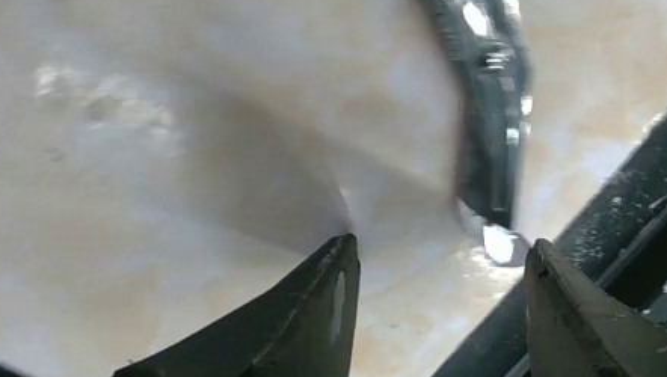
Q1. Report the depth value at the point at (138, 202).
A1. 14.0 cm.

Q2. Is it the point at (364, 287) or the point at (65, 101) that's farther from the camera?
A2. The point at (364, 287).

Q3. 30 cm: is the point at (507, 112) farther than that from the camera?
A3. No.

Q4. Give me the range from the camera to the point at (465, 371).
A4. 18.7 cm.

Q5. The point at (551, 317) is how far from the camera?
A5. 10.4 cm.

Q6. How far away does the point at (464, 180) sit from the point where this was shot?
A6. 14.6 cm.

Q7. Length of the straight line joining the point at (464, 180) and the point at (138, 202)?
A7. 6.9 cm.

